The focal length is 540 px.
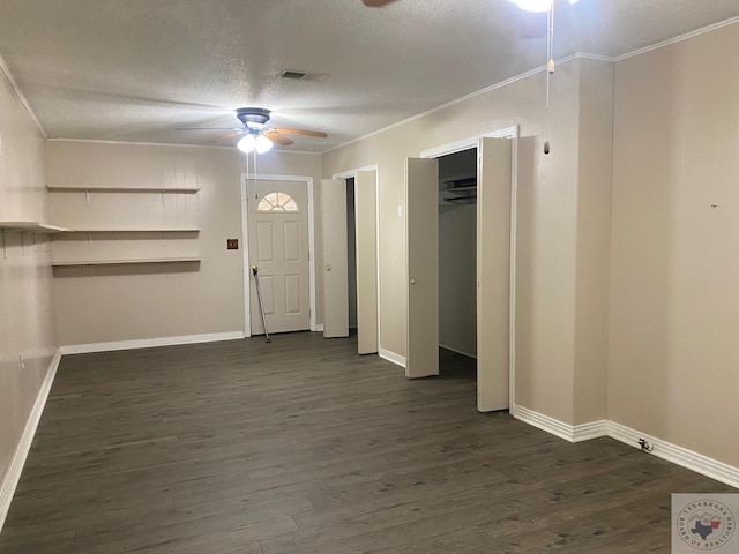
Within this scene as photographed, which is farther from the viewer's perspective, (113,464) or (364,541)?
(113,464)

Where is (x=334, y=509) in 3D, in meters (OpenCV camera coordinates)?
(-0.18, 1.18, 2.75)

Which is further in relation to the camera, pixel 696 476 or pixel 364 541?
pixel 696 476

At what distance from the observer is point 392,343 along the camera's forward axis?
579 centimetres

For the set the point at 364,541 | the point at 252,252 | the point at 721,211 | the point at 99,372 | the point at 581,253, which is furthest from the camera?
the point at 252,252

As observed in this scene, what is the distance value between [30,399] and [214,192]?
363cm

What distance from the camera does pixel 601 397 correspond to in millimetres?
3625

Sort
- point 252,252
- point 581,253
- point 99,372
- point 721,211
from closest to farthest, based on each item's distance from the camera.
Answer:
point 721,211
point 581,253
point 99,372
point 252,252

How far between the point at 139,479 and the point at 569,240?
298 cm

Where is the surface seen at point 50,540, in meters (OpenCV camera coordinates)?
(-1.46, 1.21, 2.49)

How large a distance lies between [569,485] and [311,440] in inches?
64.3

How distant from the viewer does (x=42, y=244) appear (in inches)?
200

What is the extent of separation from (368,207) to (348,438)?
2.96 m

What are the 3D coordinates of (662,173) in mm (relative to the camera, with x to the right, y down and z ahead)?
(1727, -610, 3207)

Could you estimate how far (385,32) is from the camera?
2.94 m

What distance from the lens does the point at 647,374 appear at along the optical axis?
3.38 metres

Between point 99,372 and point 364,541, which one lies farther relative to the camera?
point 99,372

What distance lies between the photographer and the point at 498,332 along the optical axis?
407 cm

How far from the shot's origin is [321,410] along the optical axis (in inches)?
167

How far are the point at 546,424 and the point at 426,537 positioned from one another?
1602 millimetres

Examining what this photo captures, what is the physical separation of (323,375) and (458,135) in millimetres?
2546

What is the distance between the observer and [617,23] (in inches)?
112

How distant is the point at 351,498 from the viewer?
9.38ft
